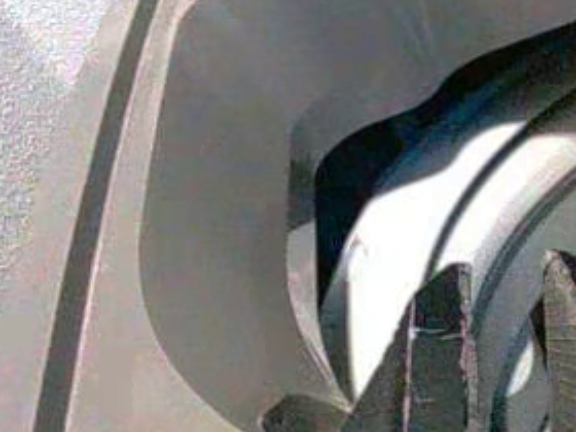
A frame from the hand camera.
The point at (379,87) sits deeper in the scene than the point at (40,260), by 5.6 inches.
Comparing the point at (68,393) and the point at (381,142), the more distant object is the point at (381,142).
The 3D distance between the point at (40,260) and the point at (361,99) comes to 7.3 inches.
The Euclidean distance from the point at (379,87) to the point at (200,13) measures 3.6 inches.
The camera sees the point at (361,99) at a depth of 14.8 inches.
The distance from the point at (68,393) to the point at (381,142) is 9.7 inches.
